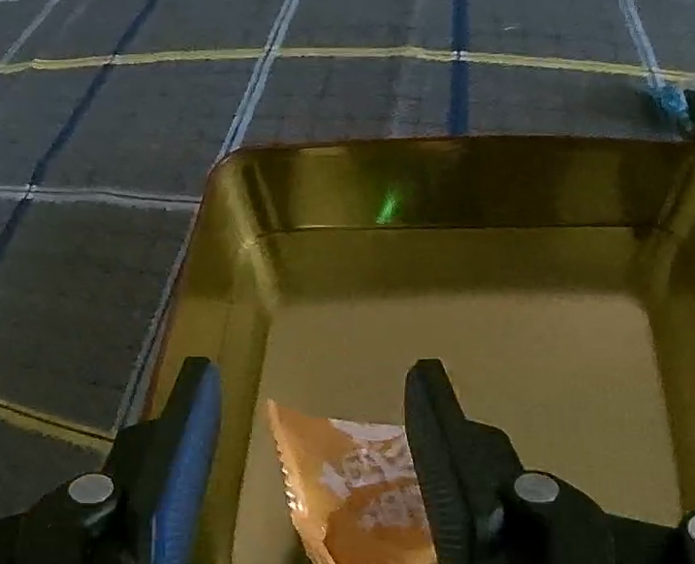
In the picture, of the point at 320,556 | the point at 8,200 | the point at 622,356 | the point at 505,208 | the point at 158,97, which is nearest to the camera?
the point at 320,556

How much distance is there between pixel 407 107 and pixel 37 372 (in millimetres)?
205

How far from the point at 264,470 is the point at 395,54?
0.219m

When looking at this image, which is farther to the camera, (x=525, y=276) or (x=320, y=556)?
(x=525, y=276)

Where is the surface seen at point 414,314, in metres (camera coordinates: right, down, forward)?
(0.024, 0.012, 0.214)

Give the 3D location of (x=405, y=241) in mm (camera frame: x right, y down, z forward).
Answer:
(22, -15, 228)

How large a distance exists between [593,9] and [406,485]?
0.972 feet

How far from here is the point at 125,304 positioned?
231 millimetres

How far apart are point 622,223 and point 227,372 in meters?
0.158

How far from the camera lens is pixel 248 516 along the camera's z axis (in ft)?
0.594

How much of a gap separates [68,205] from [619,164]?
0.243 meters

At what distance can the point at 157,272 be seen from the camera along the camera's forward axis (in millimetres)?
238

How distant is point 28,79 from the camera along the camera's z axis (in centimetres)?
33.5

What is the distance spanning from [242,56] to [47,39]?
0.168 meters

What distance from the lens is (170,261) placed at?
9.48 inches

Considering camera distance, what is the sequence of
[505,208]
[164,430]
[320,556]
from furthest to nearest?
1. [505,208]
2. [320,556]
3. [164,430]

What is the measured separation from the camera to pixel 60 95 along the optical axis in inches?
12.54

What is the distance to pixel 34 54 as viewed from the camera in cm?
35.1

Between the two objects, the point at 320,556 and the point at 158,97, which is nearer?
the point at 320,556

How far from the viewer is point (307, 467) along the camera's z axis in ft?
0.498

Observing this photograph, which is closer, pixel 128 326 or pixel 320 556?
pixel 320 556

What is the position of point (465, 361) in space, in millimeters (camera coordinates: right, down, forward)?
(41, 28, 201)

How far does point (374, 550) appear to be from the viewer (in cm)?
14.2
